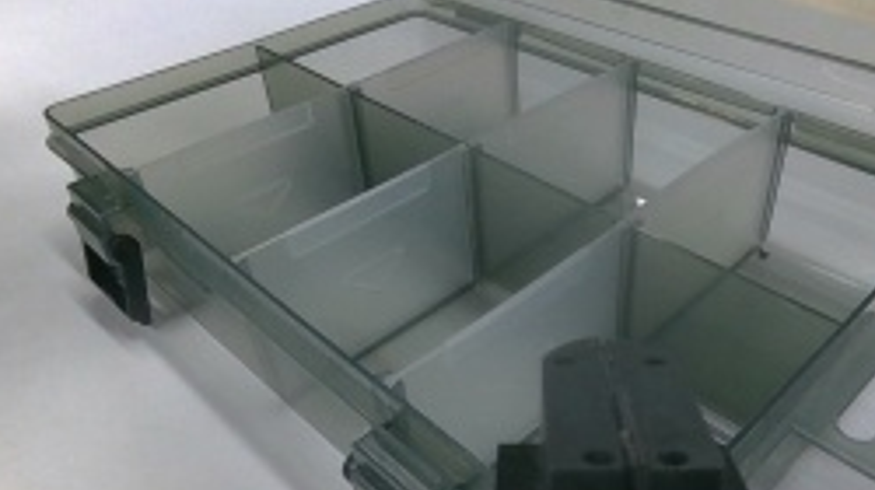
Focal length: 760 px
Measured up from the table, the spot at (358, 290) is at 2.0 cm.
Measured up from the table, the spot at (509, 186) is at 3.5 cm.
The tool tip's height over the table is 4.6 cm.
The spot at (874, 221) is 2.4 cm above the table.
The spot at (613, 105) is 3.3 cm above the table.
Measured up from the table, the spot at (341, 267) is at 2.9 cm.
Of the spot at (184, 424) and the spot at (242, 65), the spot at (242, 65) is higher.
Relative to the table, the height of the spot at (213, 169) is 3.3 cm.
